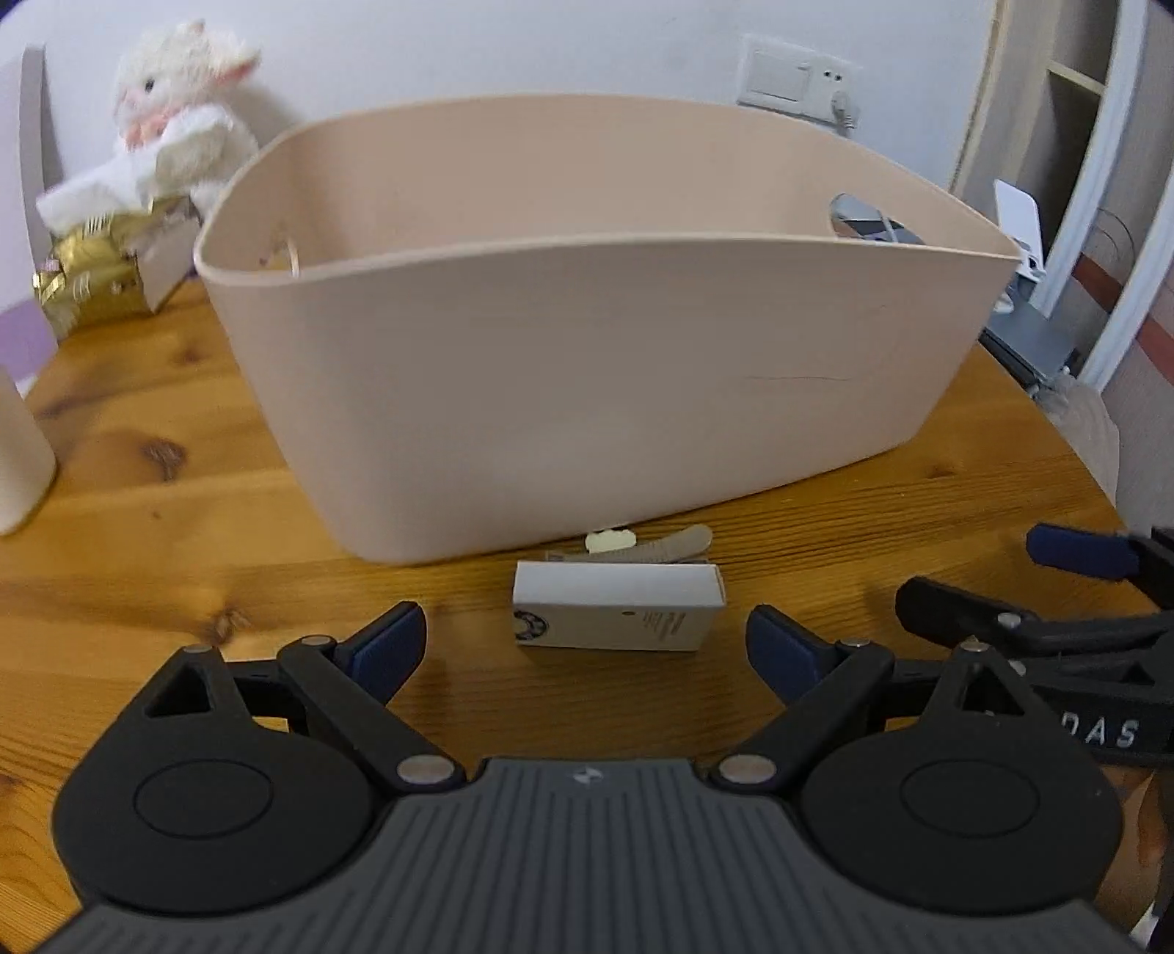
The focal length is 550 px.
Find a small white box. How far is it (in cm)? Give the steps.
Location: (564, 604)
Edge pixels: (513, 605), (722, 607)
Apparent size = √((722 - 513)² + (607 - 605)²) = 209 px
True size ≈ 5.6 cm
Depth = focal length · true size / apparent size = 550 · 5.6 / 209 = 14.7 cm
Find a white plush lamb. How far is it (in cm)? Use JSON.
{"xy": [181, 140], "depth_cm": 27.8}
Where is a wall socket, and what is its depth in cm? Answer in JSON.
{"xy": [784, 78], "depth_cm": 47.1}
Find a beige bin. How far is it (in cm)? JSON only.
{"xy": [527, 319], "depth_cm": 10.7}
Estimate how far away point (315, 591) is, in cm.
17.2
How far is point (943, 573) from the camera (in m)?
0.20
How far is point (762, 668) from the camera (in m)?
0.13
